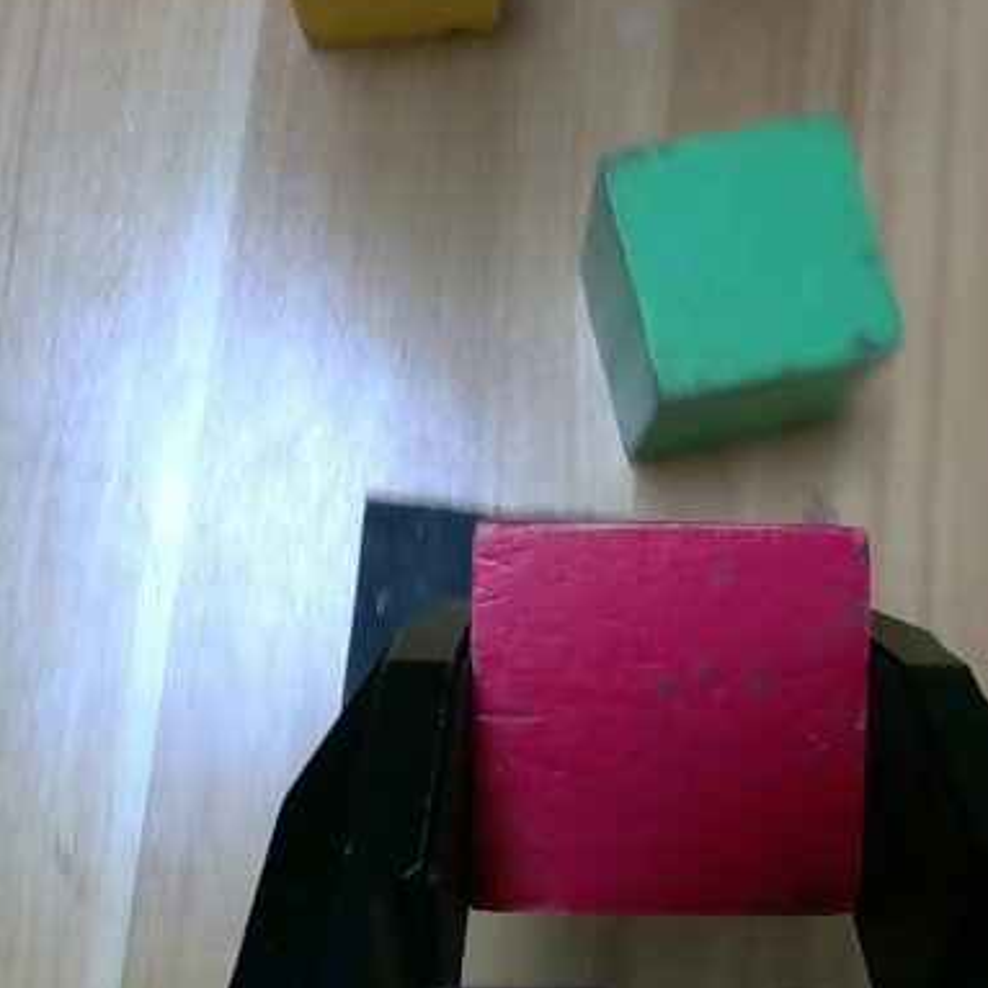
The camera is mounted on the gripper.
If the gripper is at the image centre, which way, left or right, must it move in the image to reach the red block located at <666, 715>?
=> right
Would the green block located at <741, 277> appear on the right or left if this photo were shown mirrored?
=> left
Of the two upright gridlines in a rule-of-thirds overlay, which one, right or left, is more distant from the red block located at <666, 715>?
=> left
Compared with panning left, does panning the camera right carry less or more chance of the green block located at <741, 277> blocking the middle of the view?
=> more
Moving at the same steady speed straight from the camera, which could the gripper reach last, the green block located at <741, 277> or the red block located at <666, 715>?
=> the green block
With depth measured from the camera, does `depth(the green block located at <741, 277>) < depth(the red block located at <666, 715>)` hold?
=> no
